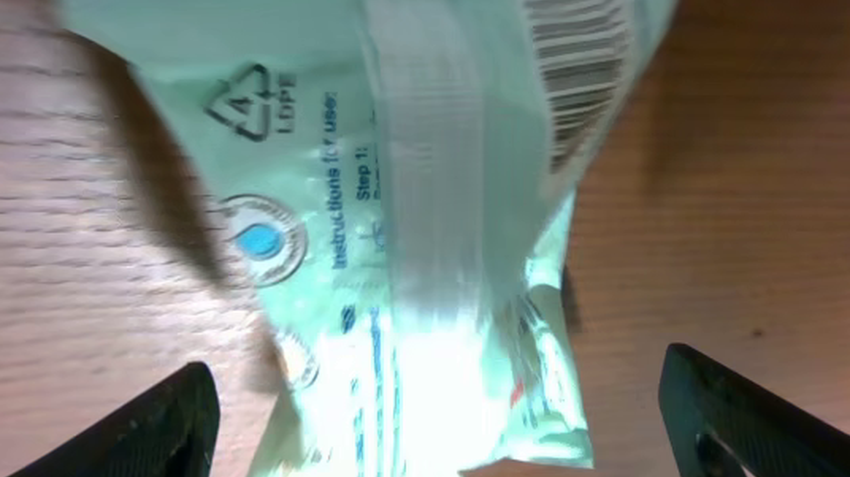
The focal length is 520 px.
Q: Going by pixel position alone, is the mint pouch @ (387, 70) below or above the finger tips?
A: above
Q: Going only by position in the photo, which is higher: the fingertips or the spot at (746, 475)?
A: the fingertips
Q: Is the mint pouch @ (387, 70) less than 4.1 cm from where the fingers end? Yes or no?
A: no
